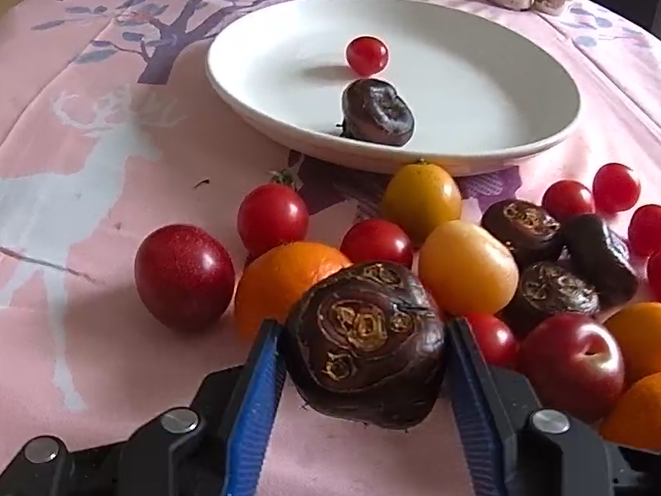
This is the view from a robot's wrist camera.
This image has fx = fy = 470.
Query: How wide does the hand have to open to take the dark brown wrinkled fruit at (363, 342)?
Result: 3.6 centimeters.
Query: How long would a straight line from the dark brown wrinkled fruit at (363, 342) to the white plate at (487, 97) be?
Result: 27.7 centimeters.
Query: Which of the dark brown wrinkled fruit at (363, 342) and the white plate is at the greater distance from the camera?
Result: The white plate.
